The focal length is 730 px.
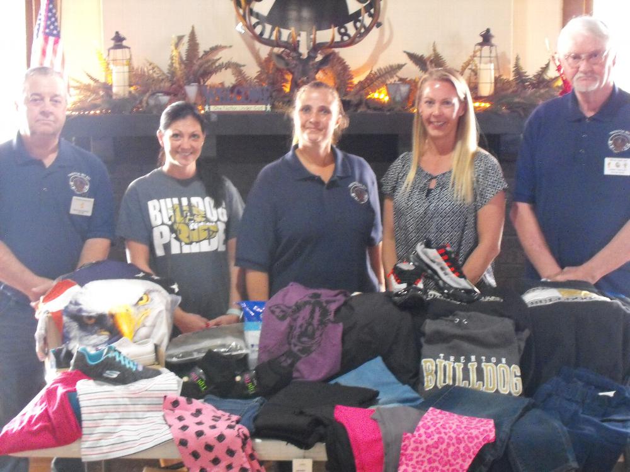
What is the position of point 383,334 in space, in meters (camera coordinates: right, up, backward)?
(0.22, -0.31, -2.29)

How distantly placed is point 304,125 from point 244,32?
5.85 ft

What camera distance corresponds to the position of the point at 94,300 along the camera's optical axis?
7.77 ft

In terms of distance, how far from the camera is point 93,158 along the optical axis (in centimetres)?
304

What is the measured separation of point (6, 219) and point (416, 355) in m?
1.67

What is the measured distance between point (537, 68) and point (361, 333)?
297 cm

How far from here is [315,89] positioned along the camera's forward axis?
285cm

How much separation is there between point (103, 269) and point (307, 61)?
2.11 m

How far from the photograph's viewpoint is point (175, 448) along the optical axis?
6.54 feet

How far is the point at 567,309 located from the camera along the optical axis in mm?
2316

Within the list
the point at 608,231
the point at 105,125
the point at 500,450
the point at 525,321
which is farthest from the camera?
the point at 105,125

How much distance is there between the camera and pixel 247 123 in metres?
4.22

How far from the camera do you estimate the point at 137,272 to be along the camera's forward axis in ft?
8.61

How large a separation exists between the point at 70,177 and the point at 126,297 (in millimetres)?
790

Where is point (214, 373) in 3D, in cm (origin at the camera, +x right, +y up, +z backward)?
(-30, -41, -219)

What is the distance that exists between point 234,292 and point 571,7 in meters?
3.04

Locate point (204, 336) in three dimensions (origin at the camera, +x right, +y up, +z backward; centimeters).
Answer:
(-37, -33, -244)

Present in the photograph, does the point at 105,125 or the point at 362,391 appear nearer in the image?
the point at 362,391

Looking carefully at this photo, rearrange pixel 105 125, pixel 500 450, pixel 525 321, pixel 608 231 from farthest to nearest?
1. pixel 105 125
2. pixel 608 231
3. pixel 525 321
4. pixel 500 450

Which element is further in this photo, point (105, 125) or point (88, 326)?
point (105, 125)

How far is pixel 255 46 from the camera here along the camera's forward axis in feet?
14.9

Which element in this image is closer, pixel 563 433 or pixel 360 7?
pixel 563 433

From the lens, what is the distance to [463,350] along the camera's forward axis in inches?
87.4
